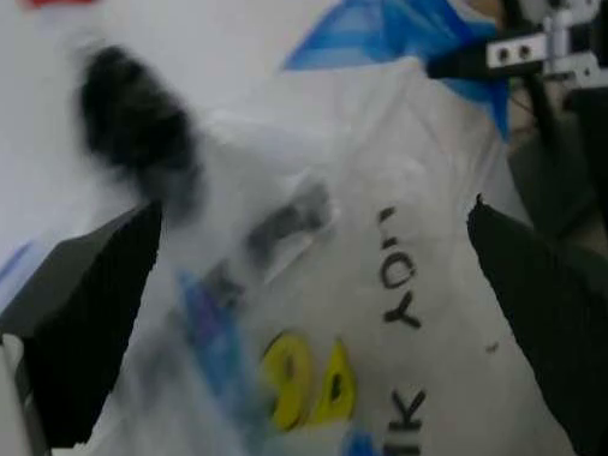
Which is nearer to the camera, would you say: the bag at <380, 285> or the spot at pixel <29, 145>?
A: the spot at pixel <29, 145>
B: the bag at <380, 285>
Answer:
A
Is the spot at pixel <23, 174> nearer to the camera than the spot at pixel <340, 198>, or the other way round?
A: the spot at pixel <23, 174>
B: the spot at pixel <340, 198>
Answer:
A
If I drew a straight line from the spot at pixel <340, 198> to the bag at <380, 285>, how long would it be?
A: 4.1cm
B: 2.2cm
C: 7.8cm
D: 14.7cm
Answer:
C
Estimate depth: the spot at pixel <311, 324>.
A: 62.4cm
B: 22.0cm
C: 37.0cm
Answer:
C
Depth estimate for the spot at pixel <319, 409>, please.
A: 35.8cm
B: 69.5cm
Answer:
A
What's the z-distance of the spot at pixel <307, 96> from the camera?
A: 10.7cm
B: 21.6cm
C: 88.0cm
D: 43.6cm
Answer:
D
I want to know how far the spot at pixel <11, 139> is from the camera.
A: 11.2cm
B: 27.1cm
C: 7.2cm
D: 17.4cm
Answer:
B
